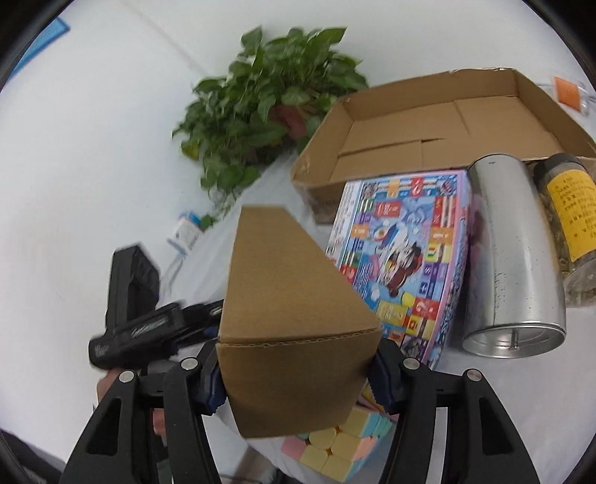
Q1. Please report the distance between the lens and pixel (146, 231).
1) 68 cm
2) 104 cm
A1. 1) 68 cm

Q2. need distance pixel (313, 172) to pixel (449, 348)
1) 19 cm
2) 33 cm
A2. 2) 33 cm

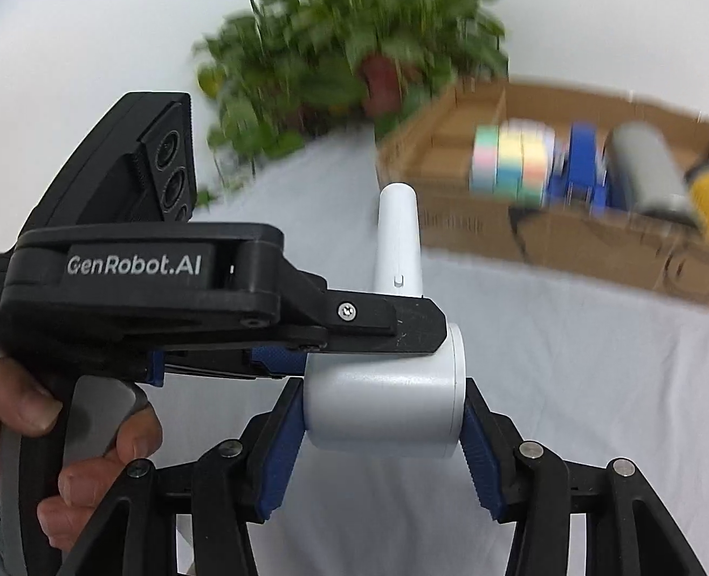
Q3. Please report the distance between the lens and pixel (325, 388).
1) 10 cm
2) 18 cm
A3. 1) 10 cm

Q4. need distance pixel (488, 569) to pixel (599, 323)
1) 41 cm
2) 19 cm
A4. 2) 19 cm

